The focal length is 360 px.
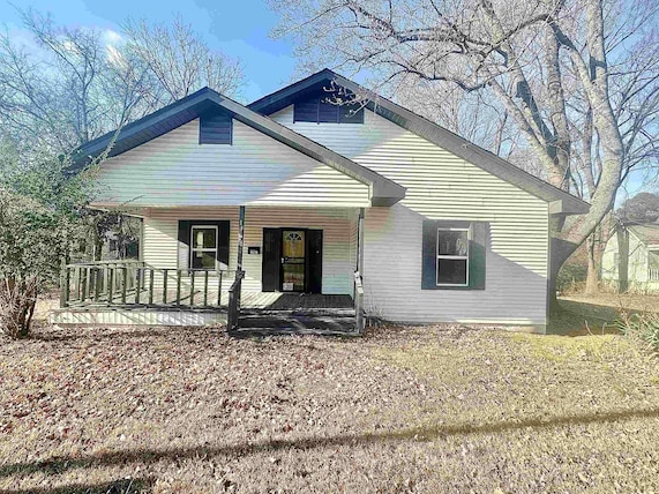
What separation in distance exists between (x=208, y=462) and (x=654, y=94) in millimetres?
20656

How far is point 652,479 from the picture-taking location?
3.14 m

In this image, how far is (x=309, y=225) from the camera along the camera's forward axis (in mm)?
10627

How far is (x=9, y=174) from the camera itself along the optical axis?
5809 mm

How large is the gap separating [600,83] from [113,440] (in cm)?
1492

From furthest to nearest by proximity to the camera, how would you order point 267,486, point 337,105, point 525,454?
1. point 337,105
2. point 525,454
3. point 267,486

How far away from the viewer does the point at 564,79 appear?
44.1ft

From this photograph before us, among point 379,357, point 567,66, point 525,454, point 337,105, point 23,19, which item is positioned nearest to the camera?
point 525,454

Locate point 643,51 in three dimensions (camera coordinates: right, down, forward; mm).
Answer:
(12013, -7483, 13771)

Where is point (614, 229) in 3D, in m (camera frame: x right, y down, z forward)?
(17.61, -1.10, 22.15)

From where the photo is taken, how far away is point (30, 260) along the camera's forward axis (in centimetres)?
604

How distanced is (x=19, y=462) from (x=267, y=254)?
7714 mm

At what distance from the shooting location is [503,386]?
5.15 meters

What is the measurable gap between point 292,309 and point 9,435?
16.7ft

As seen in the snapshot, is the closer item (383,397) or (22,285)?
(383,397)

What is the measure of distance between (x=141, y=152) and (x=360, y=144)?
5103 millimetres

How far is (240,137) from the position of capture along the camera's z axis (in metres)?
7.65

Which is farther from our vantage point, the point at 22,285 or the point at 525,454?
the point at 22,285

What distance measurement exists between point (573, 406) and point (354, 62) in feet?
30.2

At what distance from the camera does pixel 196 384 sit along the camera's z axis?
4.81 meters

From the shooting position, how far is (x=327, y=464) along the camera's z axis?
3230 millimetres

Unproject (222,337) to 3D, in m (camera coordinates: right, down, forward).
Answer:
(-2.07, 1.75, 6.85)

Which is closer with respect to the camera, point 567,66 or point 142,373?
point 142,373
